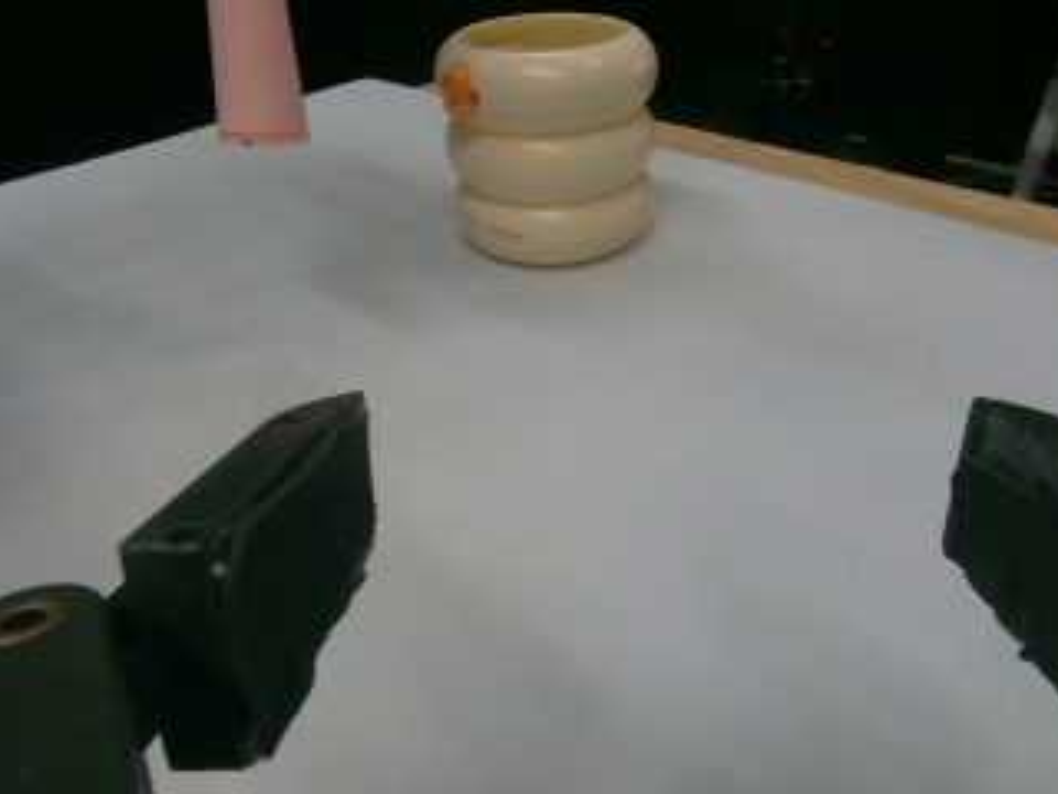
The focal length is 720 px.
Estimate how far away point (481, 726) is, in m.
0.18
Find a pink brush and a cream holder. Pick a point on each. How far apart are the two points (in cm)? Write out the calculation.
Pink brush: pixel (259, 104), depth ≈ 24.0 cm
Cream holder: pixel (547, 74), depth ≈ 29.6 cm
Gap across the image ≈ 10.0 cm
Depth gap = 29.6 - 24.0 = 5.6 cm
Distance = √(gap across the image² + depth gap²) = √(10.0² + 5.6²) = 11.5 cm
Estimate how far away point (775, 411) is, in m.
0.27
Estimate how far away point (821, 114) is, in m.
1.90
